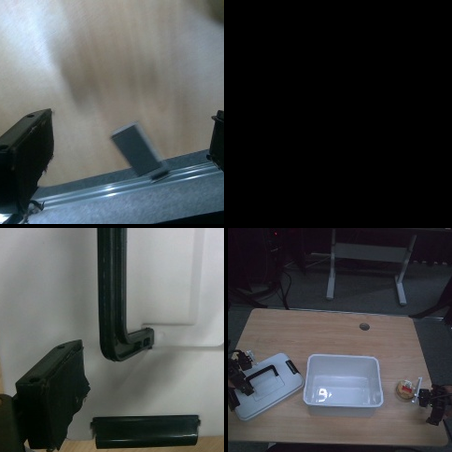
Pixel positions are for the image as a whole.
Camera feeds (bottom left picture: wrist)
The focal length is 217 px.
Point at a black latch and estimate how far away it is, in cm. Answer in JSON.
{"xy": [145, 431], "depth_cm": 14.0}
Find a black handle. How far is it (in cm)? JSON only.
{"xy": [116, 303], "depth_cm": 8.5}
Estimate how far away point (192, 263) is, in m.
0.124
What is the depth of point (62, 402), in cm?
7.4
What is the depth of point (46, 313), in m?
0.121
